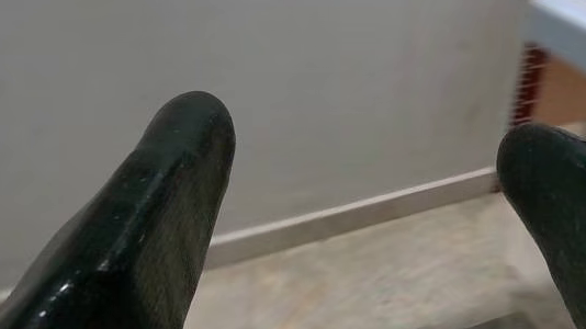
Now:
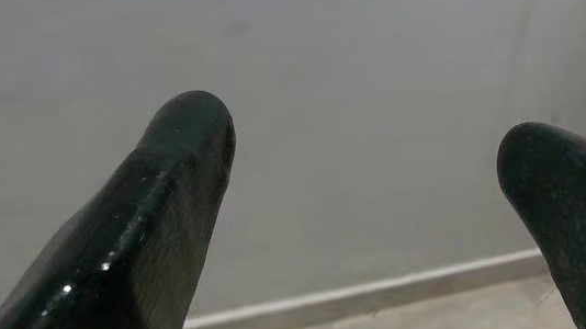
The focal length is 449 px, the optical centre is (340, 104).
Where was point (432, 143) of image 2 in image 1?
[341, 75]
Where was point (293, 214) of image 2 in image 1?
hidden
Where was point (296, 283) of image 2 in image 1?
[244, 214]
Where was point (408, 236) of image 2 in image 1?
[340, 165]
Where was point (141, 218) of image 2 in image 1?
on the gripper
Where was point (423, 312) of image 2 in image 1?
[369, 235]
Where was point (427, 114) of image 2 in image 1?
[329, 50]
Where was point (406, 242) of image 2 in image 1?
[340, 171]
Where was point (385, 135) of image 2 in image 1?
[293, 72]
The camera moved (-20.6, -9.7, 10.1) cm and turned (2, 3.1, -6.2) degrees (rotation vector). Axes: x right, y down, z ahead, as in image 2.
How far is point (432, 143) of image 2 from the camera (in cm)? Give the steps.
In image 1: (341, 75)
Lens distortion: small
Corrected for the turn = (341, 75) rotated by (-2, -3.1, 6.2) degrees = (319, 90)
Parallax in x = 319 - 432 = -113 px
Pixels from centre = 319 - 340 = -21 px
Depth = (focal length × move right - pixels from centre × move ahead) / parallax = (449 × (-20.6) - (-21) × 10.1) / (-113) = (-9249.4 - (-212.1)) / (-113) = -9037.3 / (-113) = 80.0 cm
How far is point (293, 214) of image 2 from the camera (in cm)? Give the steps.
In image 1: hidden, so can't triangulate
Depth ≈ 76.9 cm
